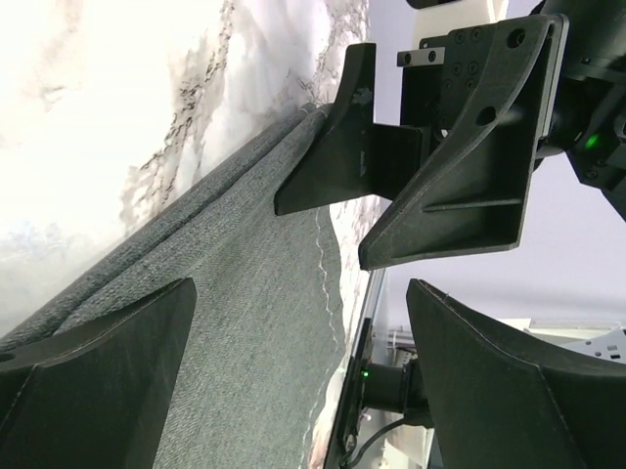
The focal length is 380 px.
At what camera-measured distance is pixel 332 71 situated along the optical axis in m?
0.35

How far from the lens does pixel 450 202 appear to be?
0.17 metres

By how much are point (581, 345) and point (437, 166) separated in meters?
0.37

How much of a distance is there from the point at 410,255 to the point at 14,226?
5.57 inches

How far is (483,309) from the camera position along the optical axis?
85.2 cm

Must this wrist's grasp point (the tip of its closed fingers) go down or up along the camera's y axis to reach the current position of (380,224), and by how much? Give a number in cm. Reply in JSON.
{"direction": "up", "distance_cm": 2.5}

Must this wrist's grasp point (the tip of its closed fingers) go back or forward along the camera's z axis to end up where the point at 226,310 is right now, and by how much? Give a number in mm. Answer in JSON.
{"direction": "forward", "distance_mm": 39}

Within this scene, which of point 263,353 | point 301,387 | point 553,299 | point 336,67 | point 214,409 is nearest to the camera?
point 214,409

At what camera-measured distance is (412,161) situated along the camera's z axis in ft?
0.79

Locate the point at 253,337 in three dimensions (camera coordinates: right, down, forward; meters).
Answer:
(-0.035, 0.056, 0.219)

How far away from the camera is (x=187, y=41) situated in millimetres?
152

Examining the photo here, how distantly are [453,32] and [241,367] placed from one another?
207 mm

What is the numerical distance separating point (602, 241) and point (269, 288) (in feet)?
2.40

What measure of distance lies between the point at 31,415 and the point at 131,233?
0.244 ft

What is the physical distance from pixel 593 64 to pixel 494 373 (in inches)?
8.63

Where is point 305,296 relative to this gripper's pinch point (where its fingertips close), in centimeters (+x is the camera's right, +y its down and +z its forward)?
(-0.1, 2.6, 15.2)

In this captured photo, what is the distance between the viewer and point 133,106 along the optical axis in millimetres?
128

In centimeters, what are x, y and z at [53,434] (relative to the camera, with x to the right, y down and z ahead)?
(-4.9, 3.7, 7.1)

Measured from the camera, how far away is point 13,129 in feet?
0.30

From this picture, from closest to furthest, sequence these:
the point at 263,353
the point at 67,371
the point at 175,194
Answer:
the point at 67,371 < the point at 175,194 < the point at 263,353

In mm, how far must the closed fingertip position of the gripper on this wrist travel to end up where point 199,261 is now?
43

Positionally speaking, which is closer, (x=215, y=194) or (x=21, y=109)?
(x=21, y=109)

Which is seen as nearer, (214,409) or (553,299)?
(214,409)

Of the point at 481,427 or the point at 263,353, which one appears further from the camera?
the point at 263,353

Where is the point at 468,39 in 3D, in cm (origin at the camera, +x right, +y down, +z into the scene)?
(7.5, -9.9, 18.8)

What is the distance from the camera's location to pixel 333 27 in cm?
34.1

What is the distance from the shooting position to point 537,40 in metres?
0.15
